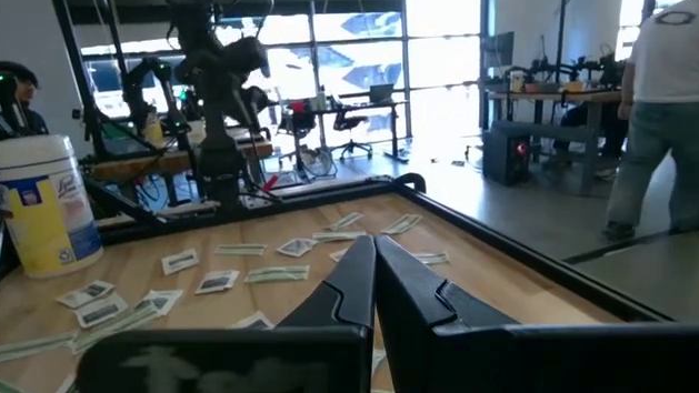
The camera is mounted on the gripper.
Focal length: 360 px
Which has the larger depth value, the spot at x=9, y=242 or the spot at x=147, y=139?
The spot at x=147, y=139
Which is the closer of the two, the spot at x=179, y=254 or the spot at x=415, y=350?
The spot at x=415, y=350
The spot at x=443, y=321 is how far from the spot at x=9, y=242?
79.2cm
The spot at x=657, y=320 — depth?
34.0cm
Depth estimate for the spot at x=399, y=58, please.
489.7cm
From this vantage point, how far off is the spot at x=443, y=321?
6.1cm
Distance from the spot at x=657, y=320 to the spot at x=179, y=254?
63.1cm
